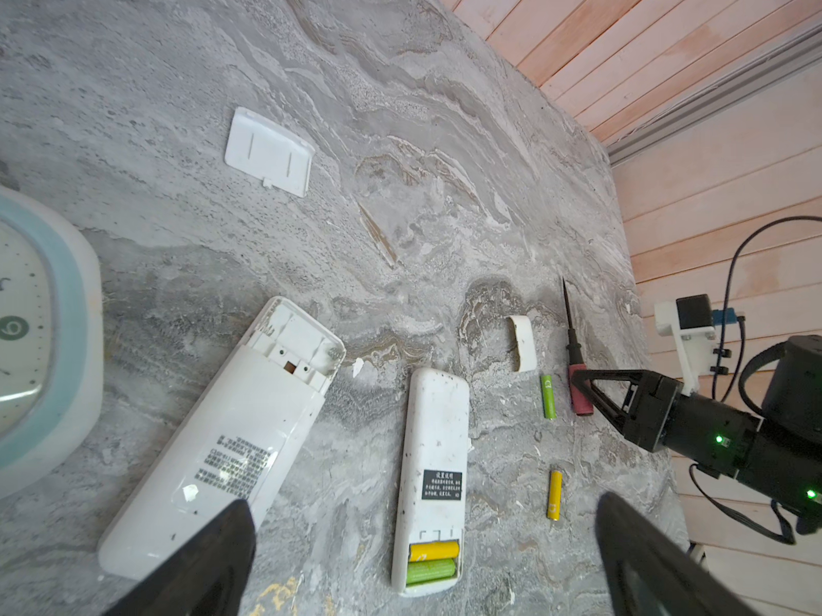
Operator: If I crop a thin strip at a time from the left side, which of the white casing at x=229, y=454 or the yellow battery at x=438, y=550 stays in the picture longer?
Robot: the yellow battery
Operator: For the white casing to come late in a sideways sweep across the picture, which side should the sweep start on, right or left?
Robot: right
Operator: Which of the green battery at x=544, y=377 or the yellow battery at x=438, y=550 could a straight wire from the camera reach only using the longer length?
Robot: the green battery
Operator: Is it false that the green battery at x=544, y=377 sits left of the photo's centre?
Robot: yes
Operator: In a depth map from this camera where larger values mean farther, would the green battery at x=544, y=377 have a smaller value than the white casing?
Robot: no
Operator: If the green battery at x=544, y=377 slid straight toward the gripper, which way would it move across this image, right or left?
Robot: left
